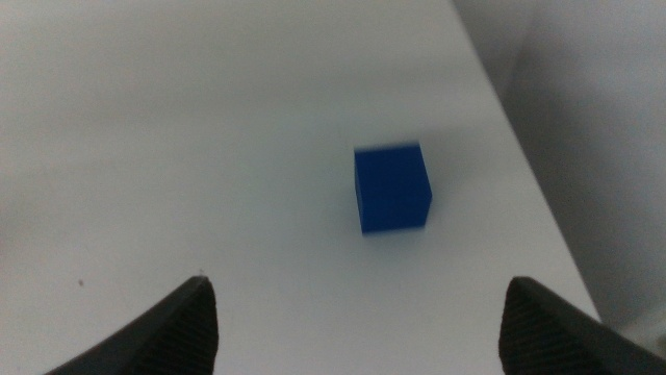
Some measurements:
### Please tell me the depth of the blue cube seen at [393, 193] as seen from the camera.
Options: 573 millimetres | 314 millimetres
314 millimetres

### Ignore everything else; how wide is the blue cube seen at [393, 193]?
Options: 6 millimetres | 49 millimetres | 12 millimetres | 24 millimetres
49 millimetres

